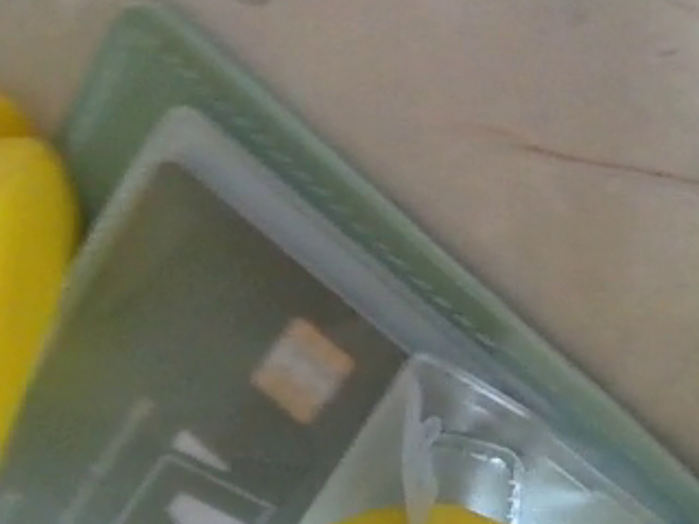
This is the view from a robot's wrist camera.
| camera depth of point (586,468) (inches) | 3.7 |
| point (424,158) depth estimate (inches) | 3.7 |
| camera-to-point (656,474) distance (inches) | 3.6 |
